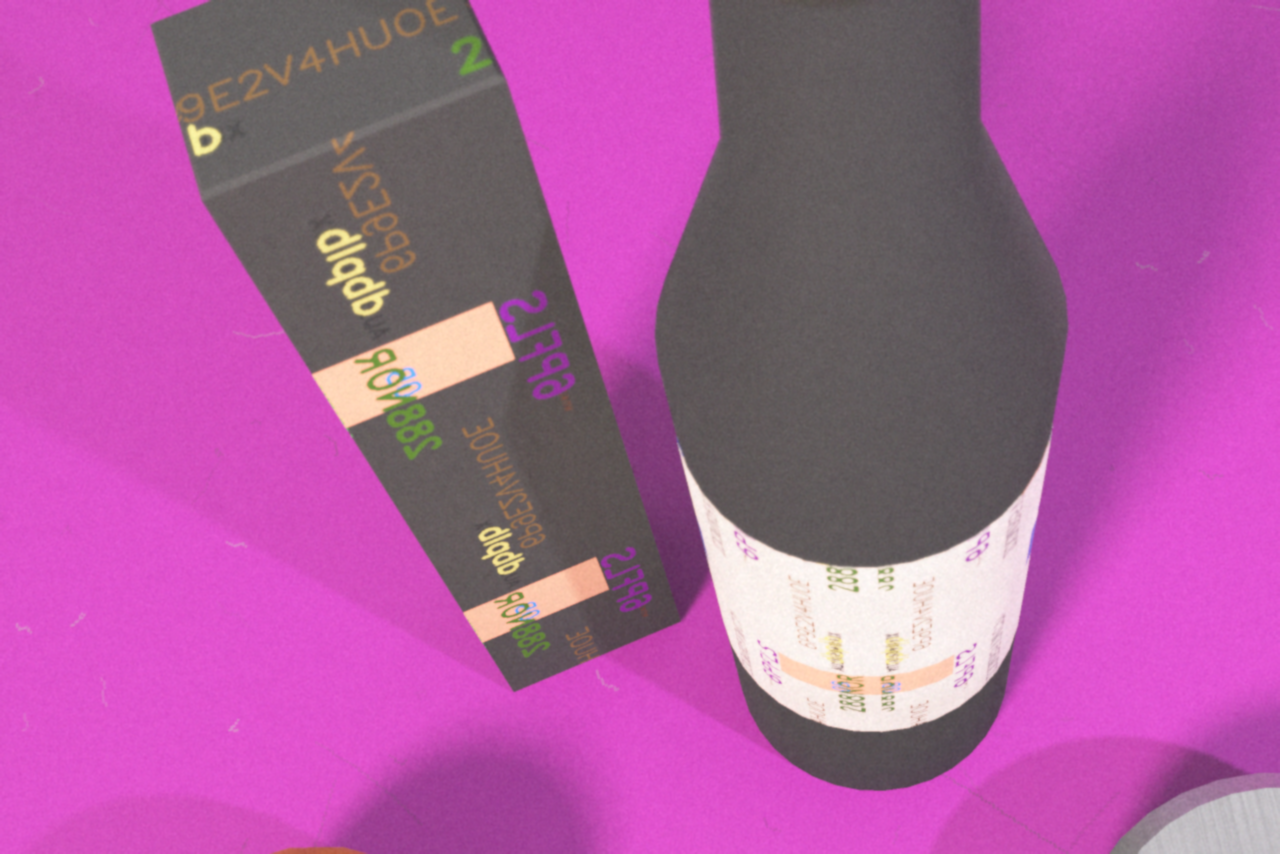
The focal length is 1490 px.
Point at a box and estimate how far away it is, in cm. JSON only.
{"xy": [426, 302], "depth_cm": 22.2}
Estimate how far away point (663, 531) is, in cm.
36.0
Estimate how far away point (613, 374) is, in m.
0.385
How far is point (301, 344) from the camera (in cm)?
21.9
